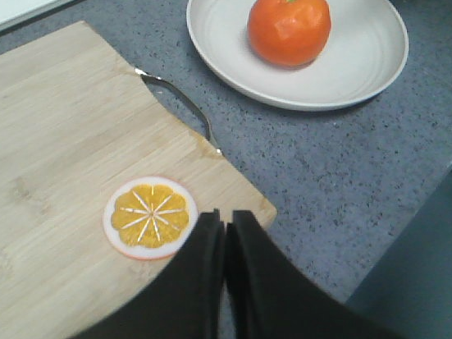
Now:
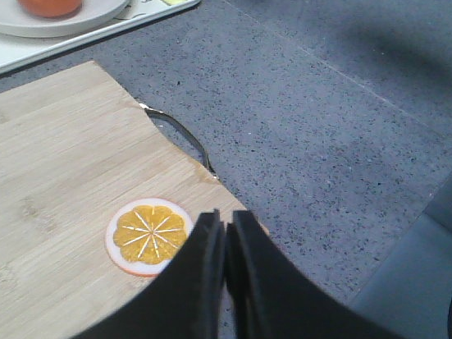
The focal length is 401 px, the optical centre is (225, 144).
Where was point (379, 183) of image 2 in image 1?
[396, 151]
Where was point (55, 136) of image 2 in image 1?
[46, 109]
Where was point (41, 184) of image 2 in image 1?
[33, 162]
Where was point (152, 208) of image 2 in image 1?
[151, 188]
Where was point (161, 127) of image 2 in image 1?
[160, 94]
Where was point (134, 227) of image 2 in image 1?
[133, 209]
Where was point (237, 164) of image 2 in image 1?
[242, 134]
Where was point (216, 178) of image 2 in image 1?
[220, 152]
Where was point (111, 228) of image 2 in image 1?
[108, 210]
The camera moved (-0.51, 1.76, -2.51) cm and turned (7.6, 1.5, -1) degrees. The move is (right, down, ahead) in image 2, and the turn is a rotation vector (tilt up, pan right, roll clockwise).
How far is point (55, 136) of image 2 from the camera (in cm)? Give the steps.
Match in image 1: (46, 109)
Lens distortion: small
Without the rotation = (46, 109) rotated by (-7.6, -1.5, 1) degrees = (34, 159)
Parallax in y = 159 - 136 = 23 px
Pixels from centre = 159 - 144 = 15 px
Depth = (focal length * move down - pixels from centre * move ahead) / parallax = (401 * 1.76 - 15 * (-2.51)) / 23 = (705.76 - (-37.65)) / 23 = 743.41 / 23 = 32.3 cm
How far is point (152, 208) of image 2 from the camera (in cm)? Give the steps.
Match in image 1: (151, 188)
Lens distortion: small
Without the rotation = (151, 188) rotated by (-7.6, -1.5, 1) degrees = (137, 242)
Parallax in y = 242 - 208 = 34 px
Pixels from centre = 242 - 144 = 98 px
Depth = (focal length * move down - pixels from centre * move ahead) / parallax = (401 * 1.76 - 98 * (-2.51)) / 34 = (705.76 - (-245.98)) / 34 = 951.74 / 34 = 28.0 cm
